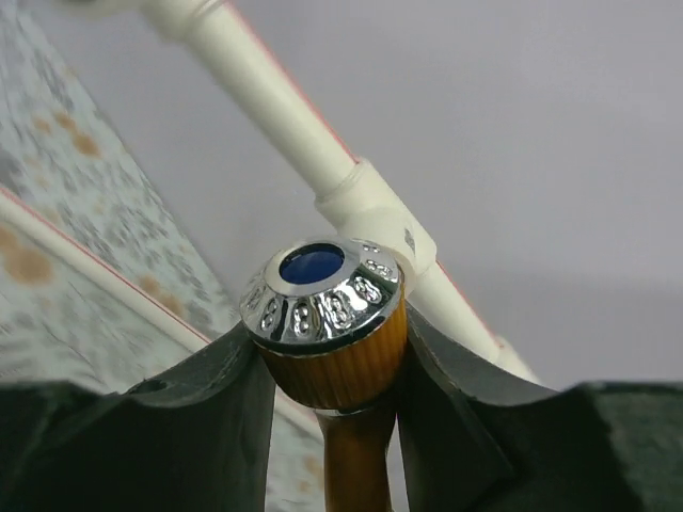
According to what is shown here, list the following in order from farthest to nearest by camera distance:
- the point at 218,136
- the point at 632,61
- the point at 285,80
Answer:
the point at 218,136, the point at 632,61, the point at 285,80

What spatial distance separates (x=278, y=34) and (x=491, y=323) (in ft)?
1.551

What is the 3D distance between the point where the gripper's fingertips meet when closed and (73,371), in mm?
401

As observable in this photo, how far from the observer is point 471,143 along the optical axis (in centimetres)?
50.5

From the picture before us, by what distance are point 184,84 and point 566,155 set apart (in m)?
0.510

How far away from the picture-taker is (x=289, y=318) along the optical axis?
97 mm

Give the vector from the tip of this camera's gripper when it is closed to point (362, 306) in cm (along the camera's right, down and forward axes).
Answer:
(0.7, -0.6, -5.1)

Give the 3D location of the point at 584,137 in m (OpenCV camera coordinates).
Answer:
(0.276, -0.136, 0.468)

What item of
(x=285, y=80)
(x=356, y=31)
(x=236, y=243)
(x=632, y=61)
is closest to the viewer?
(x=285, y=80)

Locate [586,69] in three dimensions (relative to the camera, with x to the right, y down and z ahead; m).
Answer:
(0.266, -0.203, 0.447)

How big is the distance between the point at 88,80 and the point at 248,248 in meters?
0.351

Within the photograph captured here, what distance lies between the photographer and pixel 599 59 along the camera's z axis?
0.440 metres

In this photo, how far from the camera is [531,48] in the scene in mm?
455

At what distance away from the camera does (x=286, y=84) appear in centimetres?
16.8

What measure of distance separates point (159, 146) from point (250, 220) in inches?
7.04

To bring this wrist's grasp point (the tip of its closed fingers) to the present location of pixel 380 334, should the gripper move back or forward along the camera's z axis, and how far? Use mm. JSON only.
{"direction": "back", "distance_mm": 52}

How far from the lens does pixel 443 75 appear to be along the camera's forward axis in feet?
1.606

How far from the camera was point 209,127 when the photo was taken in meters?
0.597

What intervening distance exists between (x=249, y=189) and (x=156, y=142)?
165 millimetres

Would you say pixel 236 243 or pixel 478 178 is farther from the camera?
pixel 236 243

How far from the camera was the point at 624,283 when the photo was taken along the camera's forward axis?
0.506m

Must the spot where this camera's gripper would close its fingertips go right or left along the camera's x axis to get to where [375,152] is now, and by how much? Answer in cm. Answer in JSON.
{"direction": "right", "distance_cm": 4.8}

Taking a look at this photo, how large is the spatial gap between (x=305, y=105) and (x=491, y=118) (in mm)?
384

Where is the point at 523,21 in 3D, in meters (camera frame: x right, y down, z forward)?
(0.200, -0.256, 0.450)

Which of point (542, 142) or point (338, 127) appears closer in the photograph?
point (542, 142)

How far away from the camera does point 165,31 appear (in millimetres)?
150

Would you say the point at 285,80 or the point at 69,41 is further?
the point at 69,41
